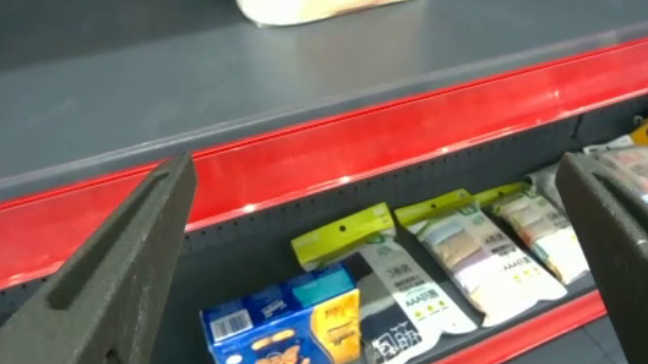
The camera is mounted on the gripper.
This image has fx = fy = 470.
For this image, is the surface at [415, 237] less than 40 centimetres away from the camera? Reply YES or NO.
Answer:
NO
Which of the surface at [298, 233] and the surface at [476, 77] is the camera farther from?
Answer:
the surface at [298, 233]
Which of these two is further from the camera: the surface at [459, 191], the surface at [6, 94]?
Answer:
the surface at [459, 191]
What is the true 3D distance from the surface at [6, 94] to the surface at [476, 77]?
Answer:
28.9 centimetres
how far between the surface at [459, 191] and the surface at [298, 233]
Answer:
27.7 centimetres
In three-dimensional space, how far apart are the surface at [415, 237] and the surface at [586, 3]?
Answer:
43.6 centimetres
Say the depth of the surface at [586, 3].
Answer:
35.8 centimetres
